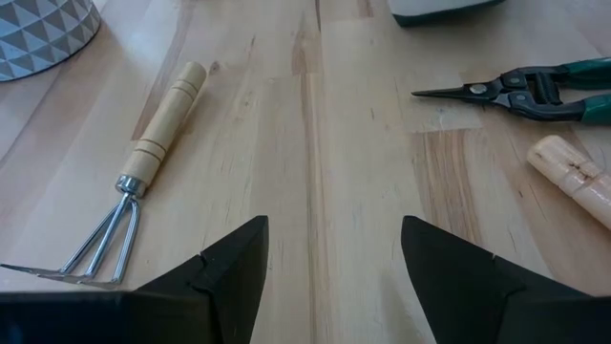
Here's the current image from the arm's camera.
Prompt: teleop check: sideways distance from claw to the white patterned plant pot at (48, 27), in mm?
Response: From here, 228 millimetres left.

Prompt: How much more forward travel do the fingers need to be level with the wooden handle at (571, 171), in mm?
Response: 34 millimetres along the approach axis.

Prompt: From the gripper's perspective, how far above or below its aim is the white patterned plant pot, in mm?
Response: I'd say 84 millimetres up.

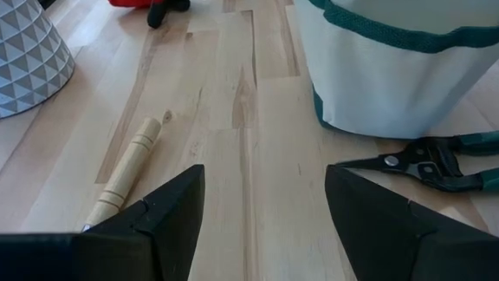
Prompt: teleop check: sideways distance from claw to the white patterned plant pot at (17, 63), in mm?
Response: From here, 226 millimetres left.

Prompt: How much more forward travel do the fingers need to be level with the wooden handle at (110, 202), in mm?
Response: 64 millimetres along the approach axis.

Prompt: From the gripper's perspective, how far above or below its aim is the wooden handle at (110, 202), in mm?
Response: I'd say 57 millimetres down.

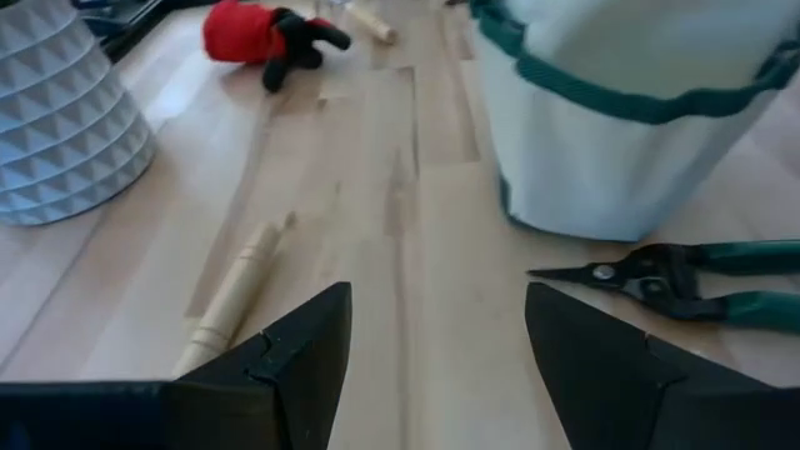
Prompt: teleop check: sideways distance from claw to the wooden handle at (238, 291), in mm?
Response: From here, 96 millimetres left.

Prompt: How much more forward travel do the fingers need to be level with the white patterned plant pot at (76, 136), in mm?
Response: 174 millimetres along the approach axis.

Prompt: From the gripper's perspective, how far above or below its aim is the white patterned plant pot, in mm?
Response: I'd say 22 millimetres up.

